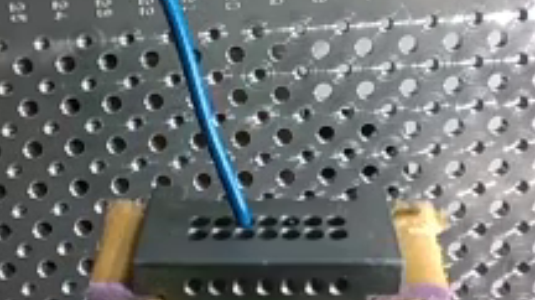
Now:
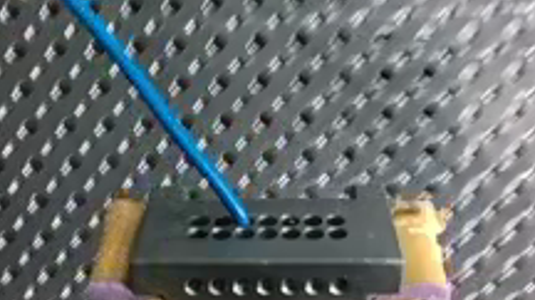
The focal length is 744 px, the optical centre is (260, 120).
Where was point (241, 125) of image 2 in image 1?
hidden
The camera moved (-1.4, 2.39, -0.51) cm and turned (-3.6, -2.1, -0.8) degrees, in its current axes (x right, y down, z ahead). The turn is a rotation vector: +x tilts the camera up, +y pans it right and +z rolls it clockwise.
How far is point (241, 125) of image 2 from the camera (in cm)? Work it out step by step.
Same point in image 1: hidden, so can't triangulate
Depth by eye ≈ 36.9 cm
